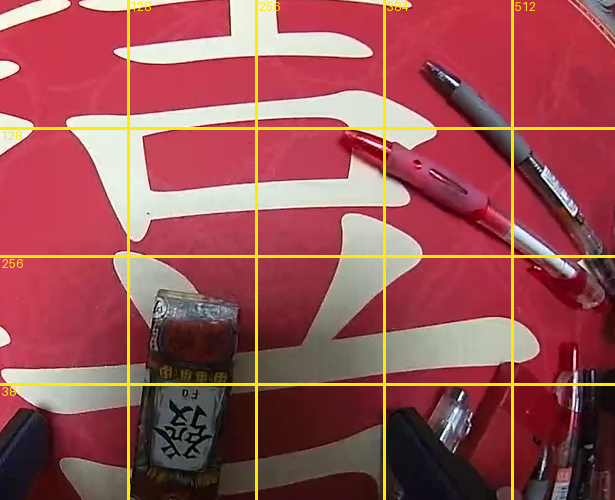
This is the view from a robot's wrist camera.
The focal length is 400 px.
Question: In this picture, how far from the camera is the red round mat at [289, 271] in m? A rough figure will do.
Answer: 0.12 m

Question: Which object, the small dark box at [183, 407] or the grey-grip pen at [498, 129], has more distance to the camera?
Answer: the grey-grip pen

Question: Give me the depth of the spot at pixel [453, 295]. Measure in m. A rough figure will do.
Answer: 0.13 m

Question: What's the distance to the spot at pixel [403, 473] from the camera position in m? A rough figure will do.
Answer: 0.10 m

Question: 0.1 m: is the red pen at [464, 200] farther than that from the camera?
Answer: yes

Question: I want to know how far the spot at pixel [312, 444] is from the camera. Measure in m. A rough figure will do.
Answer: 0.11 m

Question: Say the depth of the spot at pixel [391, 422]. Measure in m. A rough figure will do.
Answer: 0.11 m

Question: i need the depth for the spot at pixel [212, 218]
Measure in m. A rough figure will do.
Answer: 0.12 m

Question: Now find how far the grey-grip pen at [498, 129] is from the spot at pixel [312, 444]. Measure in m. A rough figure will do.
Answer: 0.14 m

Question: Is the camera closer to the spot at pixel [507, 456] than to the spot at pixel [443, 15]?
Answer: yes

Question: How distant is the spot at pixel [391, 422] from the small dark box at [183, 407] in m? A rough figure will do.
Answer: 0.06 m

